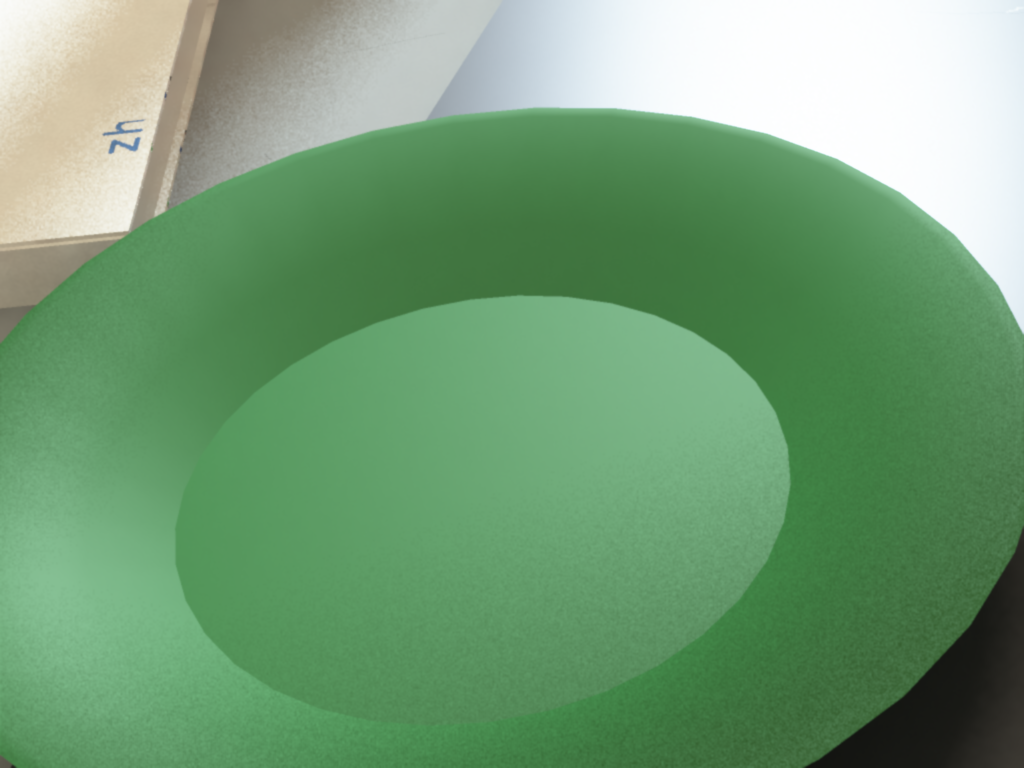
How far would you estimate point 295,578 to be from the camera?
345 millimetres

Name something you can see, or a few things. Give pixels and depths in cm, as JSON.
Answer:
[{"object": "plate", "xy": [503, 458], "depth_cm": 36.0}]

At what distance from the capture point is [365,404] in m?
0.375

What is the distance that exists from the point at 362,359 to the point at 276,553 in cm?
4.9

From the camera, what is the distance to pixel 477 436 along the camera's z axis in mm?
365

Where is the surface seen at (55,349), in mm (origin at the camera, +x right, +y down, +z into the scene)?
(-80, -6, 379)

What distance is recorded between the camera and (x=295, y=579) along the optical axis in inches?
13.56

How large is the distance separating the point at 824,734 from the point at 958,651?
4.1 cm

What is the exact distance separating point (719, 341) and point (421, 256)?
0.060m

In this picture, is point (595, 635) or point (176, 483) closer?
point (595, 635)

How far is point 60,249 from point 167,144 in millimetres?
50

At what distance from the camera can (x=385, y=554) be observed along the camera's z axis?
1.135ft

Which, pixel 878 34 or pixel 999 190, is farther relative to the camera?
pixel 878 34

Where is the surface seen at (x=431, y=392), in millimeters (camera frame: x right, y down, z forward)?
(-14, 1, 375)

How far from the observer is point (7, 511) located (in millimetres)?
351

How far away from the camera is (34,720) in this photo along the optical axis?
0.311 meters

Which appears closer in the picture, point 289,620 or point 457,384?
point 289,620

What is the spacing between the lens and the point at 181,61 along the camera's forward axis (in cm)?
47.2
